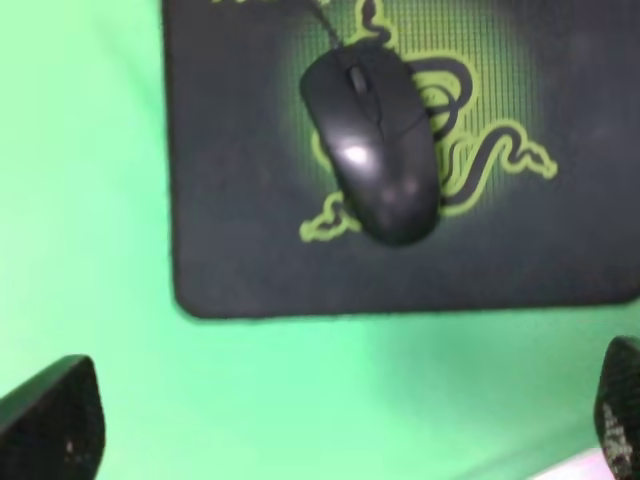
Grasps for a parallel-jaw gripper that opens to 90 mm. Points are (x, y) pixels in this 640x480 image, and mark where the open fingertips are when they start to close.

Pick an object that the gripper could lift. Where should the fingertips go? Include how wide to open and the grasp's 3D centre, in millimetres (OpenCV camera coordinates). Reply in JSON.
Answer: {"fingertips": [[309, 173], [440, 123]], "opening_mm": 78, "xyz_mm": [28, -53, 336]}

